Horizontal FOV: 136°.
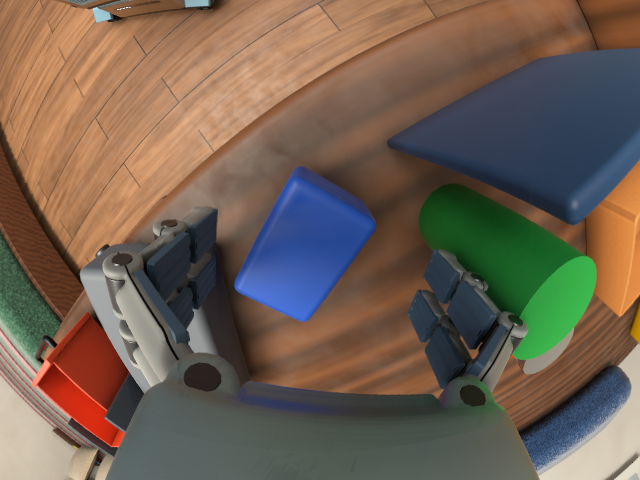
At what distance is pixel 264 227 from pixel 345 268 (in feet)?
0.183

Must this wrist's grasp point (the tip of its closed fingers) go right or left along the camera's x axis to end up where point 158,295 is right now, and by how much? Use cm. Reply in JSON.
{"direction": "left", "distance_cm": 4.6}

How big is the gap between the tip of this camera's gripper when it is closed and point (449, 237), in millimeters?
82

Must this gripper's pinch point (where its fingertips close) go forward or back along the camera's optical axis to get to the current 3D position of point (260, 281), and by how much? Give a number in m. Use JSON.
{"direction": "forward", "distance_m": 0.021}

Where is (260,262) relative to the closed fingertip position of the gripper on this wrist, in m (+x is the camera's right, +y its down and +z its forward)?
(-0.038, -0.001, 0.015)

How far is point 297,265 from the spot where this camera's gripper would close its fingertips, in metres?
0.022

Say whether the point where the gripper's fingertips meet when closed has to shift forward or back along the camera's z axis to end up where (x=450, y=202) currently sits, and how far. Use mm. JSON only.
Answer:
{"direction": "forward", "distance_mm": 21}

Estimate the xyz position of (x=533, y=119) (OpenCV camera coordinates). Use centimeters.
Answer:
(7.9, -4.4, 7.0)

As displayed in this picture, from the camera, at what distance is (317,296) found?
0.174 m

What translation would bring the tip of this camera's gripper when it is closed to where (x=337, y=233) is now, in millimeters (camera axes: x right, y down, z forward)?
(9, -19, 8)

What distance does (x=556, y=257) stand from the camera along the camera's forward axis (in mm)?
82

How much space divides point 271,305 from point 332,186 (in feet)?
0.295

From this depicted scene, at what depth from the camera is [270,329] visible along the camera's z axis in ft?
0.822

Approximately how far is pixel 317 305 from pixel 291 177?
0.283ft

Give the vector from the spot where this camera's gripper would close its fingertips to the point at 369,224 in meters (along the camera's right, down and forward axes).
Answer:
(0.028, -0.024, 0.007)

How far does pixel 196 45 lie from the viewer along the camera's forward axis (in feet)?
2.427

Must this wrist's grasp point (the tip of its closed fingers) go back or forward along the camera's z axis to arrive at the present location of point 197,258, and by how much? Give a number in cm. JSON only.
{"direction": "back", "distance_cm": 3.3}

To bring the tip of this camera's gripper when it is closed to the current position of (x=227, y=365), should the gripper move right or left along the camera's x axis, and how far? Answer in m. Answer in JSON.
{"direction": "left", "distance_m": 0.021}

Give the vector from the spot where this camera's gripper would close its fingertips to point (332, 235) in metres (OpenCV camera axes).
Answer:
(0.006, -0.018, 0.009)

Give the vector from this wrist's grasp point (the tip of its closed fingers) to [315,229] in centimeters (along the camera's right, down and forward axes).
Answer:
(-0.4, -2.1, 0.7)
